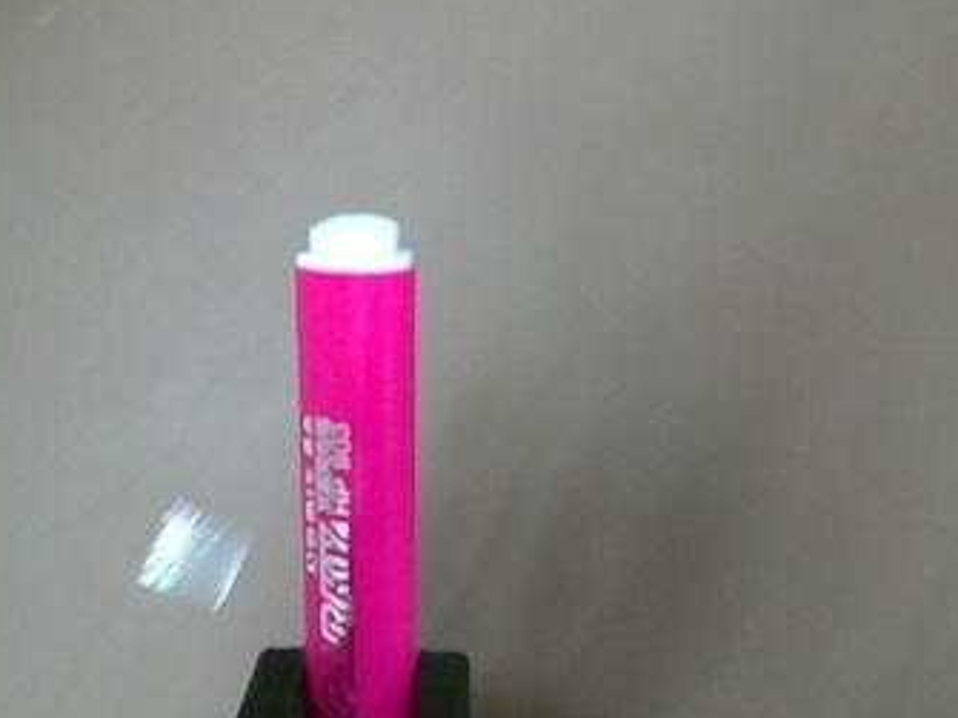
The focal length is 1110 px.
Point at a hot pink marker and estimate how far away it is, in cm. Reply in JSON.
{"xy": [356, 459], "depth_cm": 13.9}
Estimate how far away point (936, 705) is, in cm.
37.7
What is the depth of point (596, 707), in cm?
37.2
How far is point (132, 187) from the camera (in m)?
0.382
